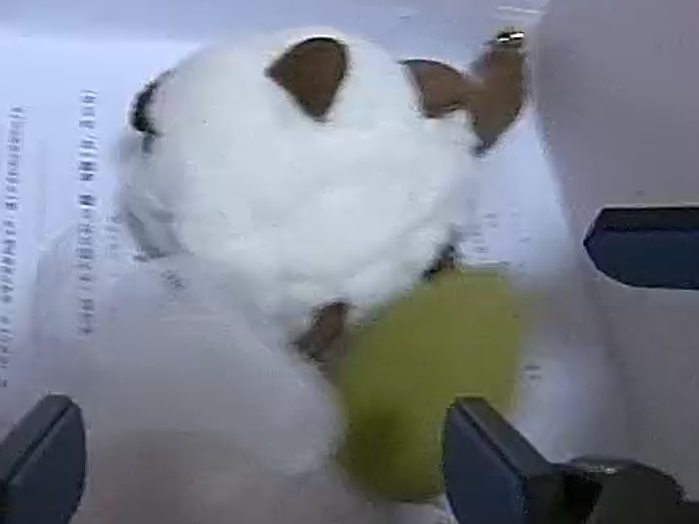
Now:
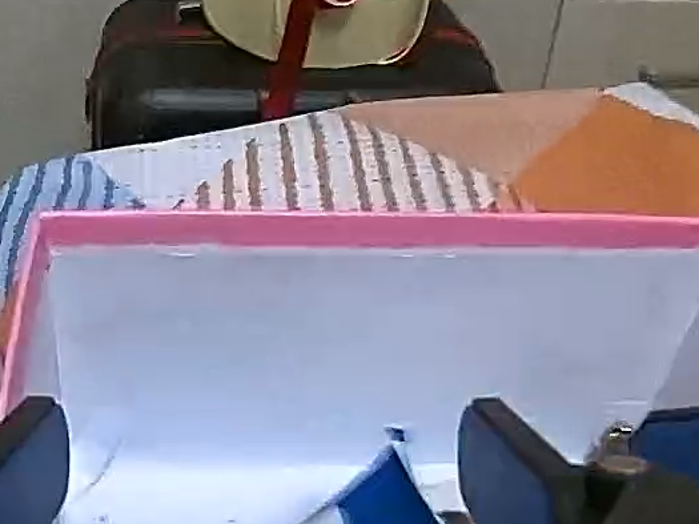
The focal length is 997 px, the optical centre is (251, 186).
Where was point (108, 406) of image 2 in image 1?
out of view
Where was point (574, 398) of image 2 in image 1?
out of view
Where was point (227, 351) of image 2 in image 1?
out of view
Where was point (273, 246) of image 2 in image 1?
out of view
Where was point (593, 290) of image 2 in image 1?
out of view
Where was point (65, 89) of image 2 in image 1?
out of view
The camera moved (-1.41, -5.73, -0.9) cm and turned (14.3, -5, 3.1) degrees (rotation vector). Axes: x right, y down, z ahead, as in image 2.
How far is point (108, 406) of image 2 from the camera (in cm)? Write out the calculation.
Same point in image 1: out of view, so can't triangulate
Depth ≈ 29.9 cm
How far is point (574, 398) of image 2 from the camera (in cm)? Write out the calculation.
Same point in image 1: out of view, so can't triangulate
Depth ≈ 30.5 cm
